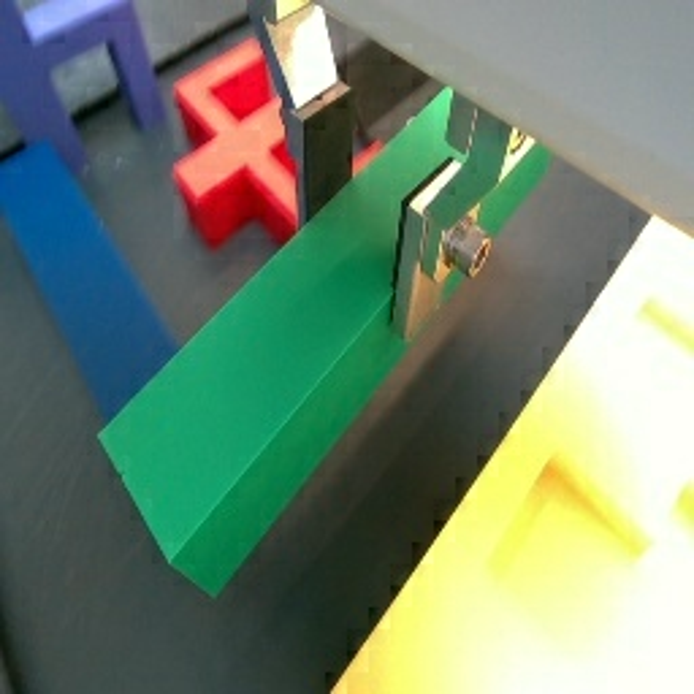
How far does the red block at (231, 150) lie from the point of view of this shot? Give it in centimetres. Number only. 25.6
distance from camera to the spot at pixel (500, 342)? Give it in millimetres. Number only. 225
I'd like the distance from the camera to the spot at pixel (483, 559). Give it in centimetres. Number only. 12.5
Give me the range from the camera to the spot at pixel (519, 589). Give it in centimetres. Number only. 12.9
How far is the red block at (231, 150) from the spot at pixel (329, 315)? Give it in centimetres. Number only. 16.7
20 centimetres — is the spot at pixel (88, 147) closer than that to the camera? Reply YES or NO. NO
